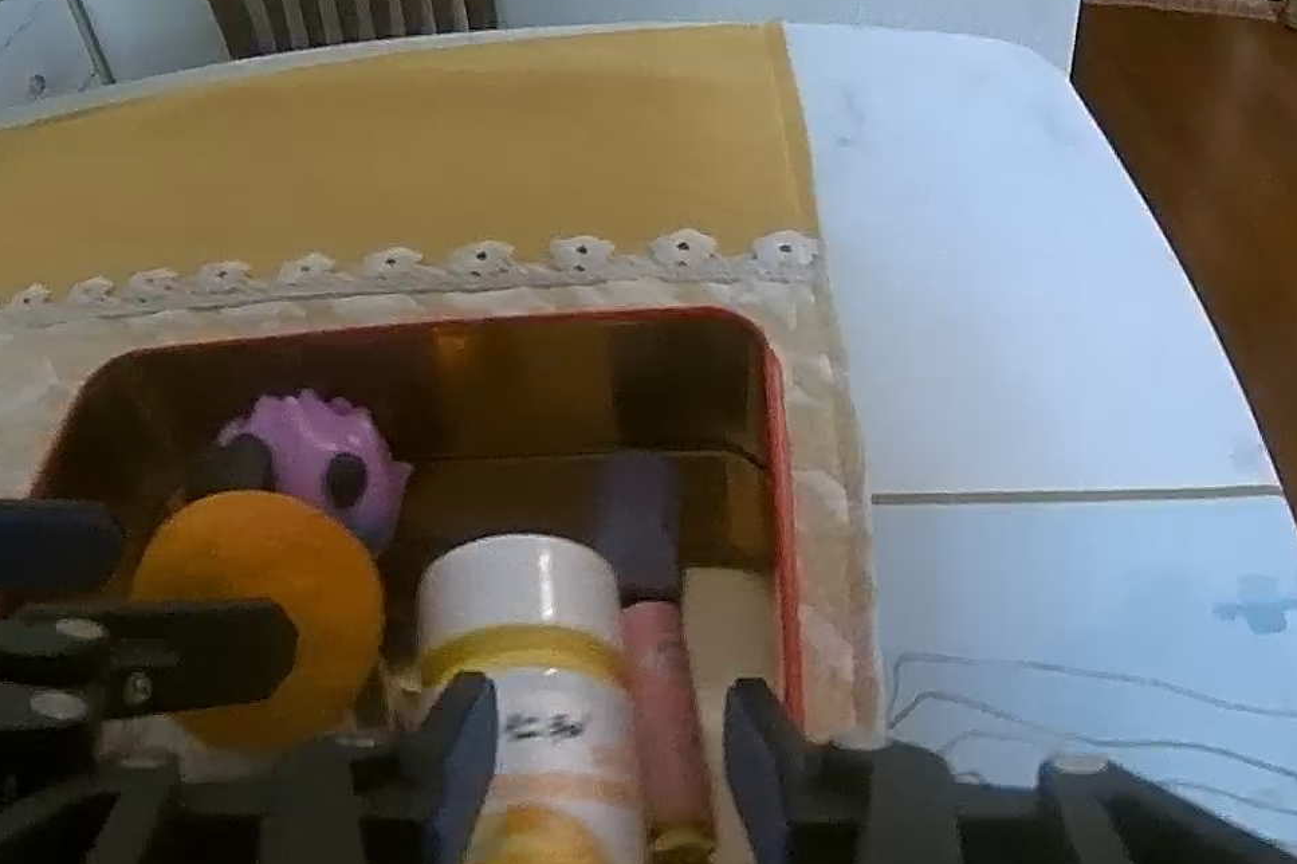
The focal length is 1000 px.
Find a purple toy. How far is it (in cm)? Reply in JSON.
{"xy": [326, 450], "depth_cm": 22.7}
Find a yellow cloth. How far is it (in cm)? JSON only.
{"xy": [639, 134], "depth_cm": 38.5}
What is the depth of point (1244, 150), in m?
1.541
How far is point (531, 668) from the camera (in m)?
0.188
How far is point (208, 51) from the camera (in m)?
1.166
